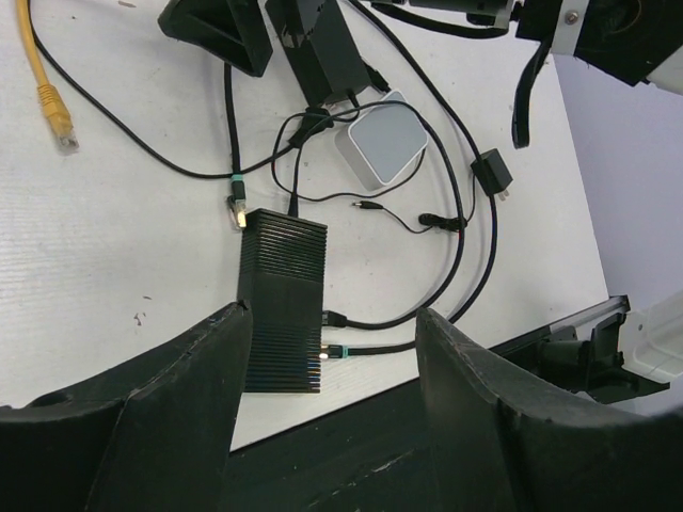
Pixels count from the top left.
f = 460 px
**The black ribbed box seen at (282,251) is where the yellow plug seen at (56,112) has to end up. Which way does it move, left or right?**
Right.

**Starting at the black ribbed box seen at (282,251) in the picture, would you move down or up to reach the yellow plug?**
Up.

